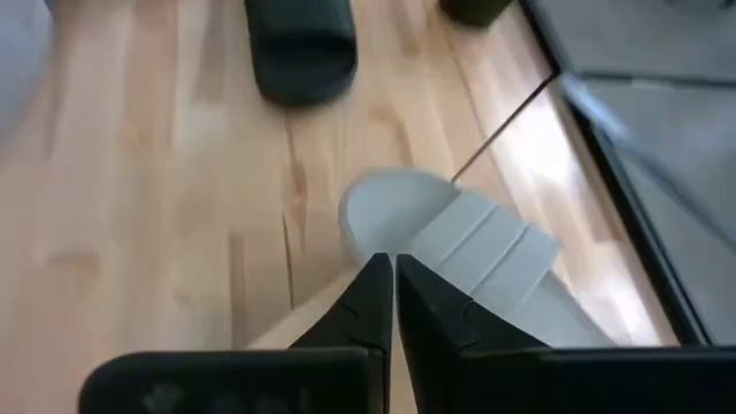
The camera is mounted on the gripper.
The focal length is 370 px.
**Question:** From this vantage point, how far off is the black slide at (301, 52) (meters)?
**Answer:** about 0.362 meters

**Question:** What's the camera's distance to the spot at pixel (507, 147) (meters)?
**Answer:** about 0.412 meters

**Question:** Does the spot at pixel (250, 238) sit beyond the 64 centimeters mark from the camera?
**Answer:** nope

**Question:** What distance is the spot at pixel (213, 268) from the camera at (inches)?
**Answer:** about 11.2 inches

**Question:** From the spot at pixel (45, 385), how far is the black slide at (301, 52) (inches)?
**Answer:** about 12.7 inches

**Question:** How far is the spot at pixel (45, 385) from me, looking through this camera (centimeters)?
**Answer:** about 23.1 centimeters

